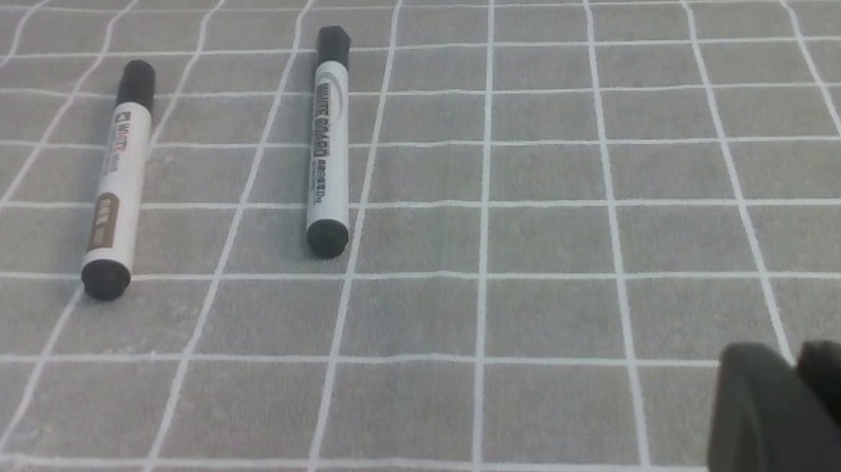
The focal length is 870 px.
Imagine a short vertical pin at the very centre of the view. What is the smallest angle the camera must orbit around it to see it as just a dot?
48 degrees
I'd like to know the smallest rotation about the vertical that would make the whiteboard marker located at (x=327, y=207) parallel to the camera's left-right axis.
87 degrees
